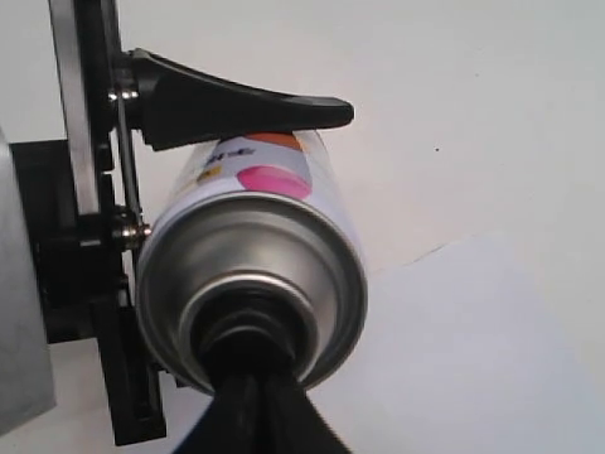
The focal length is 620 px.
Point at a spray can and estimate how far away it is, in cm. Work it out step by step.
Location: (253, 223)
Edge pixels: (137, 266), (360, 257)
Size in the image = √((360 - 137)² + (266 - 257)²) = 223 px
True size ≈ 5.6 cm
Distance from the camera = focal length · true size / size in the image = 620 · 5.6 / 223 = 15.6 cm
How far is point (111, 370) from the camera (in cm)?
21.4
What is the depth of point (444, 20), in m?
0.44
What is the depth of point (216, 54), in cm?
48.1
